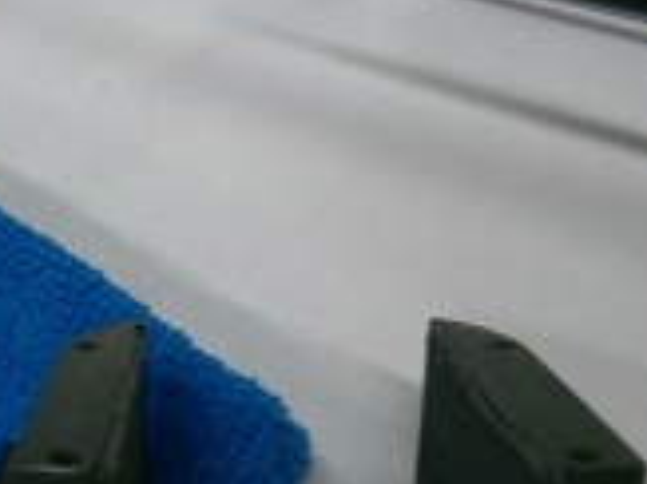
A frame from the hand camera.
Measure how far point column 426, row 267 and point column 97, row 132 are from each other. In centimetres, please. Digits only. 6.5
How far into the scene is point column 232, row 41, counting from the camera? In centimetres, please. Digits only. 16.0
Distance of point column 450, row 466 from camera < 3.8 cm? no
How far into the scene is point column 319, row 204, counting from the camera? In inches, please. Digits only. 5.4
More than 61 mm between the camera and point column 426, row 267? yes
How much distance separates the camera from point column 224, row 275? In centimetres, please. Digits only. 13.3
